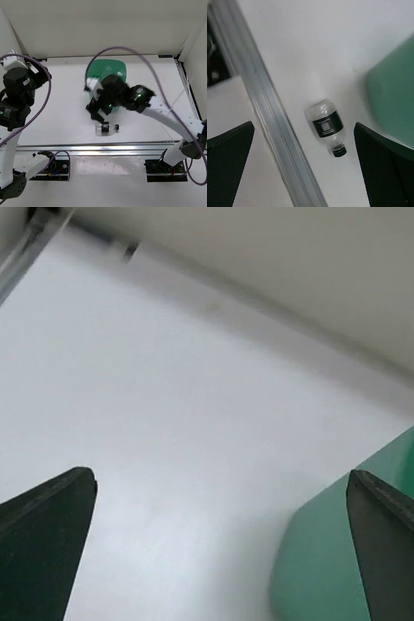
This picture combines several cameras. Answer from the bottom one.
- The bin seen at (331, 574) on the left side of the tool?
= no
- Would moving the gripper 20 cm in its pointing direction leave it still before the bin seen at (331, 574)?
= no
